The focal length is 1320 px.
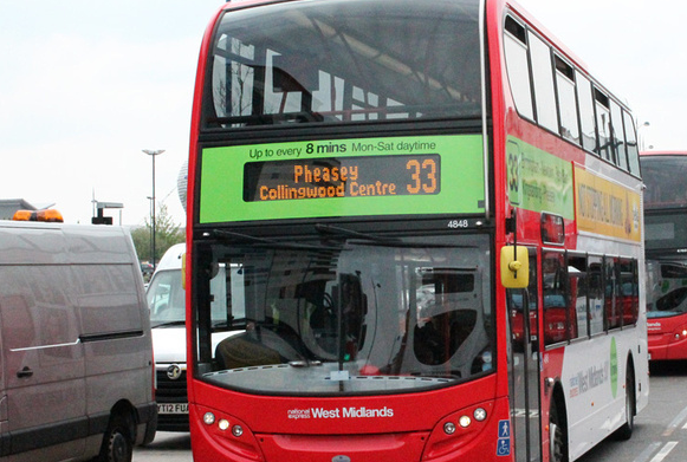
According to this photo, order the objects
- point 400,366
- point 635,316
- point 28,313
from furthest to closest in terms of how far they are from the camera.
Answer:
1. point 635,316
2. point 28,313
3. point 400,366

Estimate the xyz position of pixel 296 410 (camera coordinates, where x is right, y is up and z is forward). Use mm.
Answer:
(-322, -1225, 8964)

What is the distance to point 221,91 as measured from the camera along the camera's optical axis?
9714mm

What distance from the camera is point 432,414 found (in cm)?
883

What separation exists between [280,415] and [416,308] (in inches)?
46.5

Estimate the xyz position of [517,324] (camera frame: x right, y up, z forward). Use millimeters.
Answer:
(1243, -668, 9361)

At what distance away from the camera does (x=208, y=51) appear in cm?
982

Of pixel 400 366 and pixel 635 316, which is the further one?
pixel 635 316

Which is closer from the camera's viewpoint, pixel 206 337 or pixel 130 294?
pixel 206 337

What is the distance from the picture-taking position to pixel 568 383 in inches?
445

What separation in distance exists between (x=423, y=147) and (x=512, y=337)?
147 centimetres

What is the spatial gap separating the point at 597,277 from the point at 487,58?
4.39m

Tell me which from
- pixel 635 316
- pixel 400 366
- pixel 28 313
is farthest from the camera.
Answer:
pixel 635 316

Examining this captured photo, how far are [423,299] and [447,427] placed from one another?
88 centimetres

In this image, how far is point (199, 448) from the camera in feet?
30.6

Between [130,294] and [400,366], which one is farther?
[130,294]

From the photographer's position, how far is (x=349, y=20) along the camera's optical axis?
31.6 feet

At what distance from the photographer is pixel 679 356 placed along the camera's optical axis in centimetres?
2459

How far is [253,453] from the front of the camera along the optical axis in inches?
359

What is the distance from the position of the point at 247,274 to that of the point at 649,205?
52.8 feet

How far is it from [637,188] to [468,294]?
8.15 meters

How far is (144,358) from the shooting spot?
12.8 metres

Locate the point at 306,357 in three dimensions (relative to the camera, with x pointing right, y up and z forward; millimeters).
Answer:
(-253, -874, 9086)
